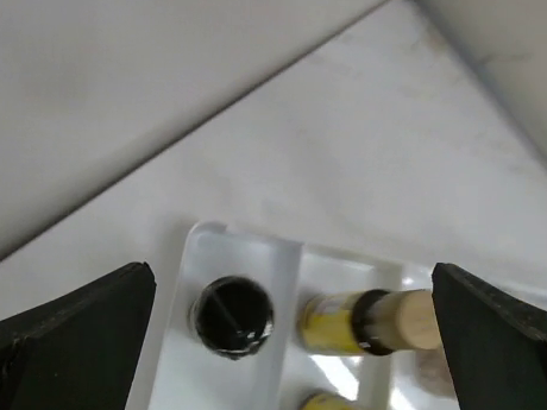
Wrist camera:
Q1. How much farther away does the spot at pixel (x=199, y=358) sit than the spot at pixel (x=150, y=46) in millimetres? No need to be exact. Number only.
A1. 76

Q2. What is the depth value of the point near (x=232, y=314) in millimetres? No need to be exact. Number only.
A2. 248

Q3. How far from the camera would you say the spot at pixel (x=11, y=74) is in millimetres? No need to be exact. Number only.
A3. 198

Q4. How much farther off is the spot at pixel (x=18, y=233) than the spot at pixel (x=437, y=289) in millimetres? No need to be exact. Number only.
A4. 185

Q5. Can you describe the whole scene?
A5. A white tray with compartments sits on a pale surface, seen from above between two black gripper fingers. One compartment has a round black object in it, and the next has a yellow container with a black band and a tan top, with part of another yellow item below it. The rest of the view is mostly plain, pale surfaces, with a dark line running diagonally across the upper left.

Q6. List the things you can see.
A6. Gripper fingers, white divided tray, round black object, yellow container with tan top, part of another yellow item, pale surface

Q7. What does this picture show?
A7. A gripper's two dark fingers are over a white divided tray that holds a round black object and a yellow container with a tan top.

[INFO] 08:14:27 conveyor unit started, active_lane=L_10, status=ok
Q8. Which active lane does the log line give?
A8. The active lane is L_10.

